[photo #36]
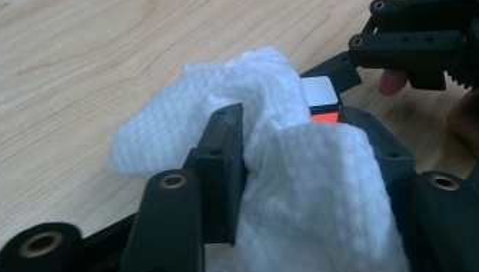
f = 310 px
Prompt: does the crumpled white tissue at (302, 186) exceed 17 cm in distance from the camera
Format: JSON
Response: {"answer": false}

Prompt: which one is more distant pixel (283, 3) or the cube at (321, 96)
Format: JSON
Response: {"answer": "pixel (283, 3)"}

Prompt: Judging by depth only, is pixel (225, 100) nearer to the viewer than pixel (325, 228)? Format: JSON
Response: {"answer": false}

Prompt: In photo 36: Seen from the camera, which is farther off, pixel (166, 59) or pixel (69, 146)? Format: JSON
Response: {"answer": "pixel (166, 59)"}

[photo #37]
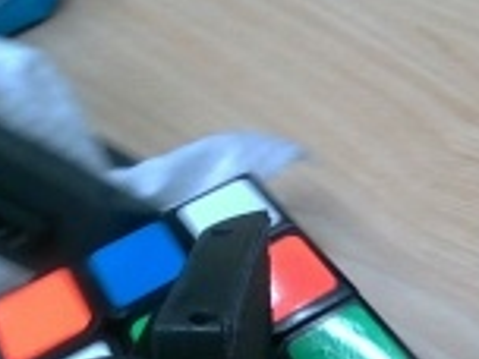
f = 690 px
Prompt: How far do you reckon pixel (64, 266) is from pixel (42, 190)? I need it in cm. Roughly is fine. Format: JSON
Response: {"answer_cm": 2}

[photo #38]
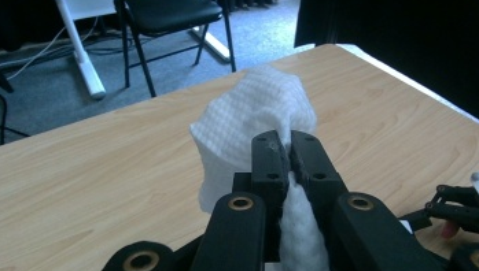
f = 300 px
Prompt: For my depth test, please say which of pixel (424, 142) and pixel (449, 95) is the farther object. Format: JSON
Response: {"answer": "pixel (449, 95)"}

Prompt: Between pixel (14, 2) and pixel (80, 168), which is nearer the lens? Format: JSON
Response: {"answer": "pixel (80, 168)"}

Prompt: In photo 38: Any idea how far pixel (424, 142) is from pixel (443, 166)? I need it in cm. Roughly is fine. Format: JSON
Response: {"answer_cm": 5}

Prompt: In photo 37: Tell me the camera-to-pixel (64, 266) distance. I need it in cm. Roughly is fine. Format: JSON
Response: {"answer_cm": 11}

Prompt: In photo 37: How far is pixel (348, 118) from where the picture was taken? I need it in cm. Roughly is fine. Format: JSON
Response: {"answer_cm": 23}

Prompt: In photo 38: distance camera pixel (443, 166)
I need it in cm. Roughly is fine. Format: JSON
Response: {"answer_cm": 39}

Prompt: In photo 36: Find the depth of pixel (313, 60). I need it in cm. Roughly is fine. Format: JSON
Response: {"answer_cm": 21}

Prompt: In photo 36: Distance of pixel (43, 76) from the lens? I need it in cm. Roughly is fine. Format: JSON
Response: {"answer_cm": 19}

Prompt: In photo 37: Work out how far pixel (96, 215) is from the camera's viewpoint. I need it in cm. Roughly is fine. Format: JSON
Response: {"answer_cm": 12}

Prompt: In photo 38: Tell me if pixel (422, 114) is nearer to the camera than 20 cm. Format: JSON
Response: {"answer": false}

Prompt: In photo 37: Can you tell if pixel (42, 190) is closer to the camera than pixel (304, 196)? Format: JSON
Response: {"answer": true}

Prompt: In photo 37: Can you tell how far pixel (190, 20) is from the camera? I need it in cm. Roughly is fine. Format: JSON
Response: {"answer_cm": 29}

